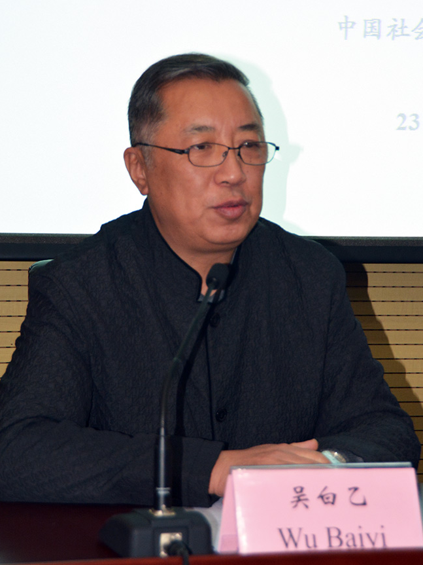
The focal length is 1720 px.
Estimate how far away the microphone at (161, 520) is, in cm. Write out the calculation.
Edges: (214, 264), (196, 554)
Physical size across the view ~ 23.4 cm
Apparent size = sqrt((214 - 196)**2 + (554 - 264)**2) = 291 px
Distance from the camera = focal length * physical size / apparent size = 1720 * 23.4 / 291 = 138.3 cm
